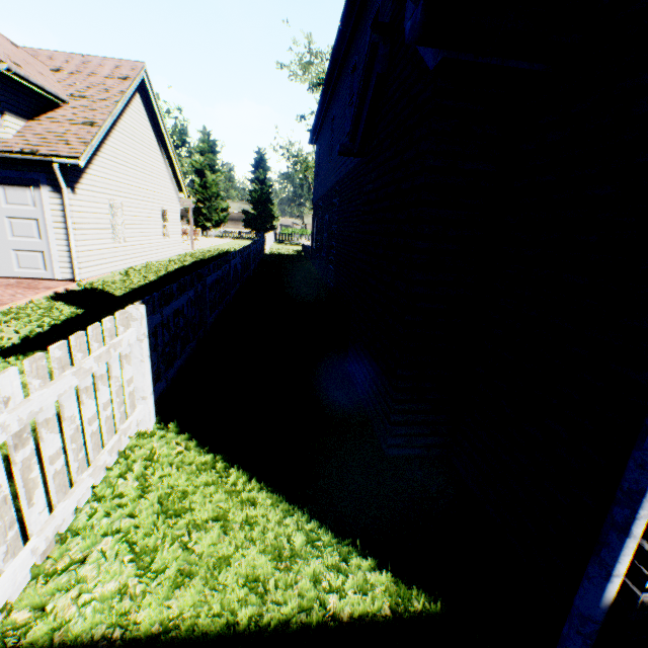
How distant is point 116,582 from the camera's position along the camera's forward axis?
6.68ft

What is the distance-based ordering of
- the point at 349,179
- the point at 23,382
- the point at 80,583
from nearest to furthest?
1. the point at 80,583
2. the point at 23,382
3. the point at 349,179

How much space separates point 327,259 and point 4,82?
33.8 ft

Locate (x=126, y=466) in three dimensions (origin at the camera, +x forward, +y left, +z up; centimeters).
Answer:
(293, 179, -128)

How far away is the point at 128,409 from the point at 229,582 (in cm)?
180

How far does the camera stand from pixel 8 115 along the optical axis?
8.95m

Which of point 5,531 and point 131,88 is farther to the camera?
point 131,88

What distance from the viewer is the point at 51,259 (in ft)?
32.4

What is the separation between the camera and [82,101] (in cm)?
1063

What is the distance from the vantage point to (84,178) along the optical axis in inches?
395

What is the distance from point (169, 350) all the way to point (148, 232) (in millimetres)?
13122

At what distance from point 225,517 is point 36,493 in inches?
45.9

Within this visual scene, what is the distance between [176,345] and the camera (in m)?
4.37

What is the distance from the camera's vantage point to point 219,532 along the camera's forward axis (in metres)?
2.31

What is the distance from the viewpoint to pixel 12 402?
170 cm

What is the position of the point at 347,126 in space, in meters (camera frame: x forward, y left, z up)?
(8.88, -0.65, 5.42)

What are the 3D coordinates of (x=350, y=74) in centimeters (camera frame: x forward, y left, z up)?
(850, -70, 655)

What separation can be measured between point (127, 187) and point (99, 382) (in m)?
13.1

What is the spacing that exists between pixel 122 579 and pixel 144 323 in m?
1.97

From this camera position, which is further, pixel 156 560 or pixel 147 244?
pixel 147 244

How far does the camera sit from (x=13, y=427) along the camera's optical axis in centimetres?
166

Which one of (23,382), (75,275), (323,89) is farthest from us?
(323,89)

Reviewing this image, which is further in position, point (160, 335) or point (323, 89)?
point (323, 89)
